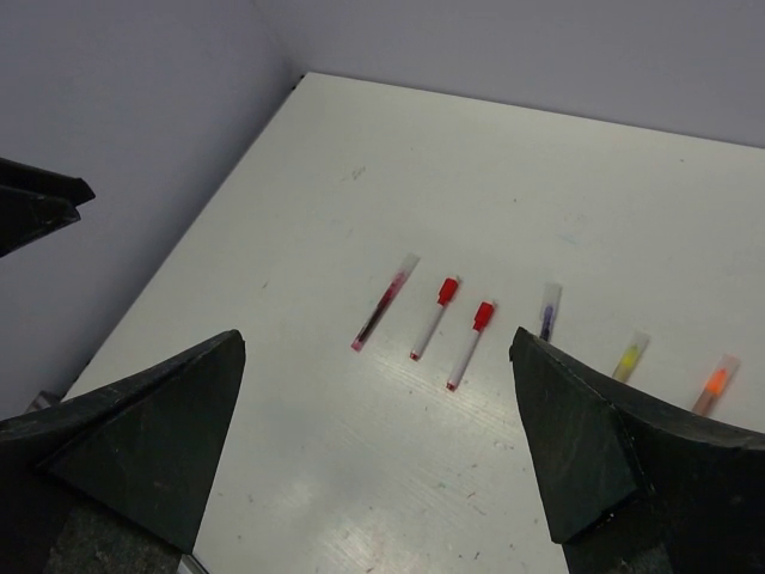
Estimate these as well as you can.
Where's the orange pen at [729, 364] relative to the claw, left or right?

Right for the orange pen at [729, 364].

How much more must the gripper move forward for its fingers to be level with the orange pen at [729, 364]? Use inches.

Estimated 5.5 inches.

